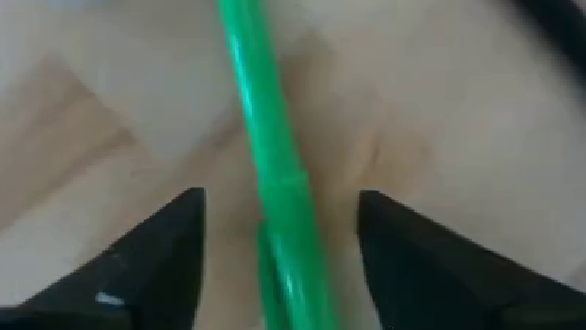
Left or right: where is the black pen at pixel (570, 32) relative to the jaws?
Right.

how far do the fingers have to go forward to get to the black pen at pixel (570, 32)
About 1 cm.

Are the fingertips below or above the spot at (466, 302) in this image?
Above.

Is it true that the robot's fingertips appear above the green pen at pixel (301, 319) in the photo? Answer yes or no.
Yes.

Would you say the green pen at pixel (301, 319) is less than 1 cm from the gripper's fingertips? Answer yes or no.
No.

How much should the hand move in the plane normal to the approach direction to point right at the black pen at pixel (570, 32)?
Right 7 cm; up 4 cm.

